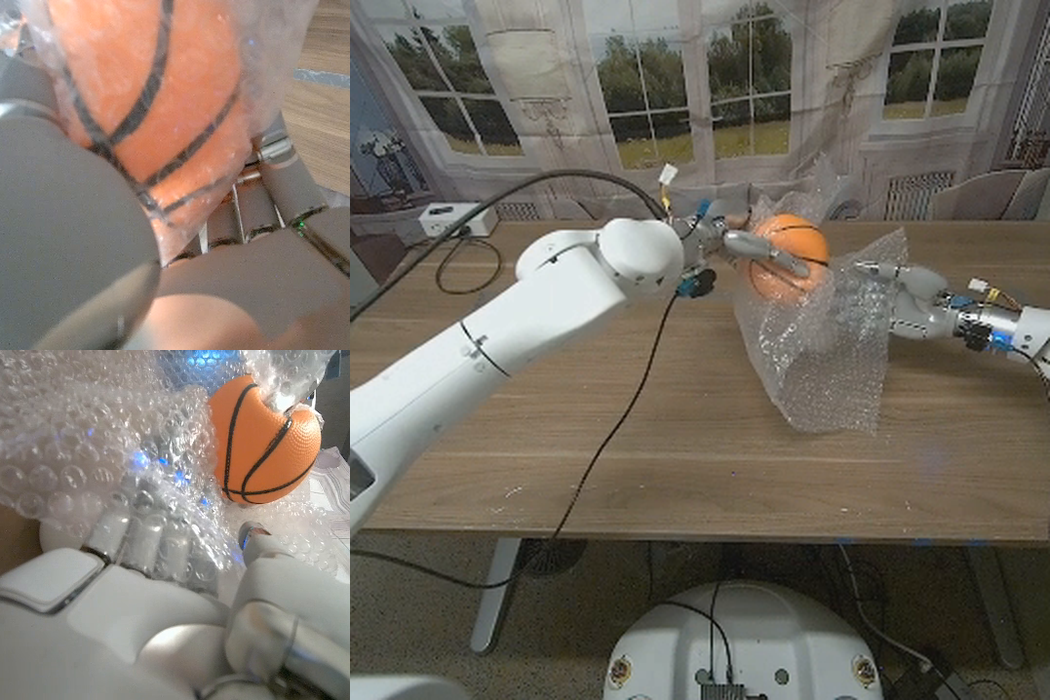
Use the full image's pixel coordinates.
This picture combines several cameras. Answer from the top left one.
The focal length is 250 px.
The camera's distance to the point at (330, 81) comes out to twenty-nine centimetres.
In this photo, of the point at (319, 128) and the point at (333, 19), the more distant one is the point at (319, 128).
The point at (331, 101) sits thirty-one centimetres from the camera.
